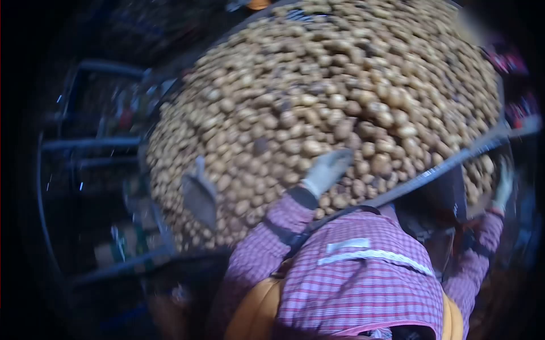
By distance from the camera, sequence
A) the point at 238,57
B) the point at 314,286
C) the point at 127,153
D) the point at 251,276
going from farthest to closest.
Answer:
1. the point at 127,153
2. the point at 238,57
3. the point at 251,276
4. the point at 314,286

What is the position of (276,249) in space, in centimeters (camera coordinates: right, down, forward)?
(-1.3, 17.1, 36.8)

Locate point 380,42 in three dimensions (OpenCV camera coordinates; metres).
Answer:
(0.329, -0.442, 0.389)

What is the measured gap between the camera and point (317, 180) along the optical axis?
39.2cm

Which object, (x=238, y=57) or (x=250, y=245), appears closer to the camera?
(x=250, y=245)

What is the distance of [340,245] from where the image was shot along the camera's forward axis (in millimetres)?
245

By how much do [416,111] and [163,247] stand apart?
1752 mm

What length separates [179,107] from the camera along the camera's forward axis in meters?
0.773

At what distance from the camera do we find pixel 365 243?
0.225 metres

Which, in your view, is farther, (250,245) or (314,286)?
(250,245)

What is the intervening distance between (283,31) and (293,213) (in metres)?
0.707

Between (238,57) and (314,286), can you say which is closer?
(314,286)

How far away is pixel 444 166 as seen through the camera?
378 millimetres

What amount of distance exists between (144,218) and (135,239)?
0.231 meters

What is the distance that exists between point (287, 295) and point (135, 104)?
2.679 meters

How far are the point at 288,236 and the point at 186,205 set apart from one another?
1.707 feet

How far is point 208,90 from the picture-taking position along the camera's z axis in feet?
1.979

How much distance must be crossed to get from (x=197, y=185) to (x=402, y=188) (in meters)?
0.725

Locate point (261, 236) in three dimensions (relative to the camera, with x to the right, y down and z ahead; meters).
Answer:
(-0.047, 0.139, 0.371)

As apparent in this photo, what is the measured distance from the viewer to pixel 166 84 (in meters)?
1.760

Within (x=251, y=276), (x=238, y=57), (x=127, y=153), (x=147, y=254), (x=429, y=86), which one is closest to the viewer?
(x=251, y=276)

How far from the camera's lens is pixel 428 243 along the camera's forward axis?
0.496 m

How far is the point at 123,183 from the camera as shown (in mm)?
1419
